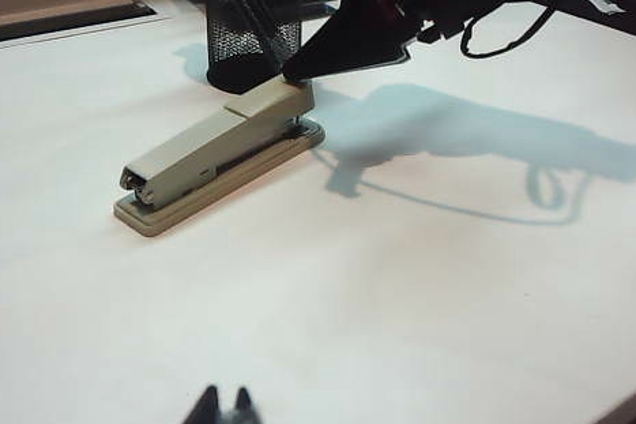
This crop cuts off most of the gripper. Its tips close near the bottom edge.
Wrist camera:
Q1. What's the distance from the claw tips to the stapler near <256, 132> in meters? A rough figure will do. Number only.
A1. 0.31

